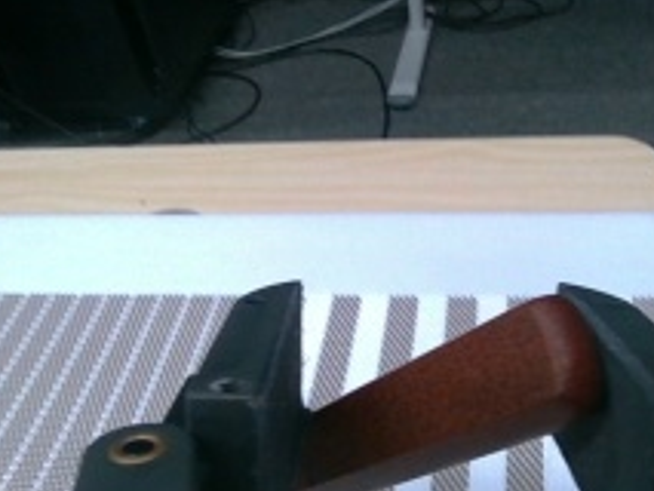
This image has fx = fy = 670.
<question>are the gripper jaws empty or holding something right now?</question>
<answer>The jaws look to be holding something.</answer>
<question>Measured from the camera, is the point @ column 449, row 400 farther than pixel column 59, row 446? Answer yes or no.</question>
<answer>no</answer>
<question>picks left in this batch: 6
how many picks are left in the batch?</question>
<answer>There are 6 picks left in the batch.</answer>
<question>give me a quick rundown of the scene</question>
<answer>Two dark gripper jaws are in the foreground with a smooth reddish-brown piece between them, over a striped surface with a plain white band. Behind that is the edge of a light wood-look tabletop. Past the table there's a dark grey floor with loose cables, a pale grey leg-like part and a large black object at the left.</answer>
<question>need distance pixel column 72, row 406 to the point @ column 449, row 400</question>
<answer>196 millimeters</answer>
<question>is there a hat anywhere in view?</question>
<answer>No, there's no hat in view.</answer>
